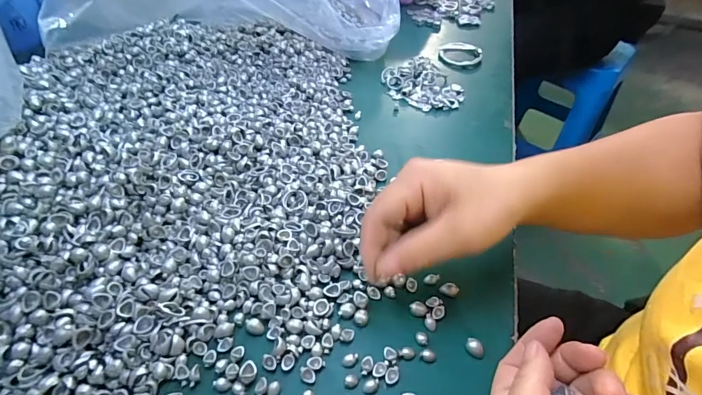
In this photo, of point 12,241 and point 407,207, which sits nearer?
point 407,207

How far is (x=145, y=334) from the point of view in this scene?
24.7 centimetres

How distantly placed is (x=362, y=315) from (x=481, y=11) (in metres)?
0.590

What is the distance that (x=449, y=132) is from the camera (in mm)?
436

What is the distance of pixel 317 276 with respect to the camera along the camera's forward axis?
0.954ft

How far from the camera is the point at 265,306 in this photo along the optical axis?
27.0 centimetres

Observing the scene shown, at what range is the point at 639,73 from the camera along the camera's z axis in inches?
73.06

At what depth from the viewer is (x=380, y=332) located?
0.267m

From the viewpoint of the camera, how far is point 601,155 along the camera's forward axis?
0.279 m

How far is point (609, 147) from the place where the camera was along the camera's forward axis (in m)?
0.286

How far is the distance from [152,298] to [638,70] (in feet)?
7.491

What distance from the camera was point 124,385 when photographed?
22.8cm

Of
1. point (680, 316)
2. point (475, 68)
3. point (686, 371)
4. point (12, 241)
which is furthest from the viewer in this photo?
point (475, 68)

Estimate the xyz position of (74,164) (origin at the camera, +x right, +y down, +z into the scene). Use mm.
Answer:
(-223, -27, 322)

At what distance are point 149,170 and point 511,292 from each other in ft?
0.988

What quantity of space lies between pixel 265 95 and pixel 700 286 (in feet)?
1.317

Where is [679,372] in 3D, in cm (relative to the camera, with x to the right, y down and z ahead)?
(15.9, 8.5, 19.4)

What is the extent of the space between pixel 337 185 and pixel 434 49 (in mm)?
323

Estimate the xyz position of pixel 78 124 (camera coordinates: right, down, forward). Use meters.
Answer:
(-0.238, -0.064, 0.349)

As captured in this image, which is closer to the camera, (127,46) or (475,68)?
(127,46)

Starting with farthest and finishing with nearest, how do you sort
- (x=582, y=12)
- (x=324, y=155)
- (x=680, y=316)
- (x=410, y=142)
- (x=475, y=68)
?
(x=582, y=12), (x=475, y=68), (x=410, y=142), (x=324, y=155), (x=680, y=316)

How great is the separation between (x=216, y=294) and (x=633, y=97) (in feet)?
6.829

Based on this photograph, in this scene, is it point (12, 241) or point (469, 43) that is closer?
point (12, 241)
